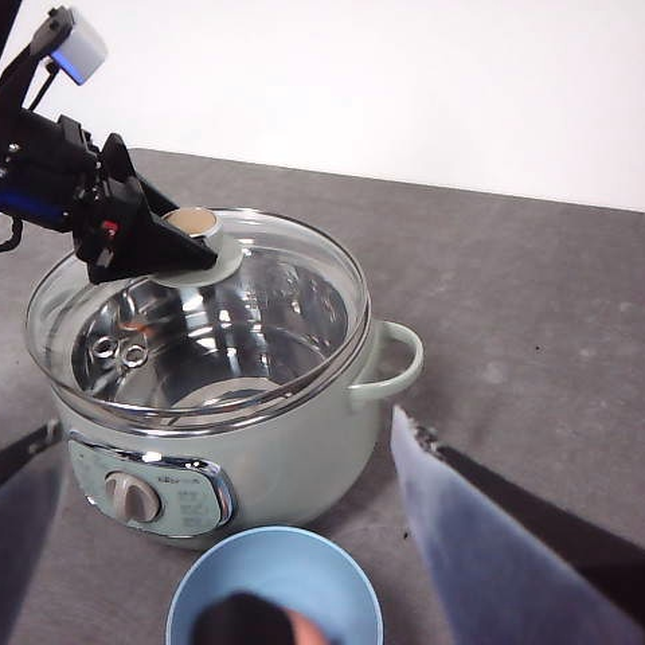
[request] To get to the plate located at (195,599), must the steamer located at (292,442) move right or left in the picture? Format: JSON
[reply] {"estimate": "left"}
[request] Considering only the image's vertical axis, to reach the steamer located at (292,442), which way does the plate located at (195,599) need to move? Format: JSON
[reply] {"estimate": "up"}
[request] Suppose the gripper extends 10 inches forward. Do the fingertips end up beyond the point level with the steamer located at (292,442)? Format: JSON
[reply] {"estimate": true}
